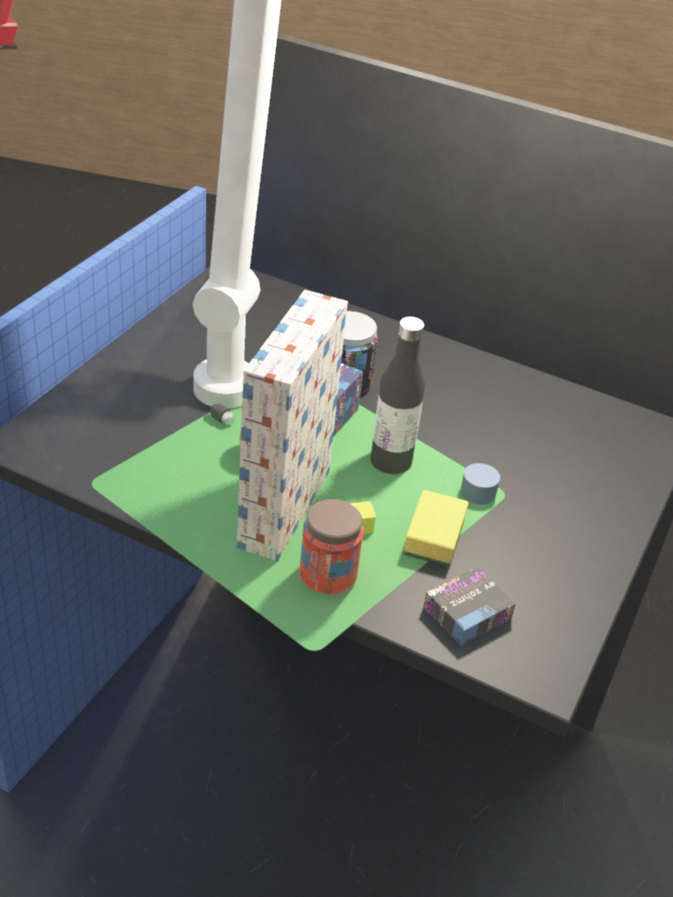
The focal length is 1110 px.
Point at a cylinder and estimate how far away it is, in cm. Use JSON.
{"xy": [479, 483], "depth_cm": 149.5}
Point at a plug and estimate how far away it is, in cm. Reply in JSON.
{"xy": [222, 414], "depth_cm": 158.6}
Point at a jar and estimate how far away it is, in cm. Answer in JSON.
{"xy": [331, 547], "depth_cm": 130.5}
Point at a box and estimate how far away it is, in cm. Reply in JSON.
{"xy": [469, 605], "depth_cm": 132.8}
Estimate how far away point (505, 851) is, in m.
2.040
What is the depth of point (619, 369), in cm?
177.0
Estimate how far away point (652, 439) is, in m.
1.656
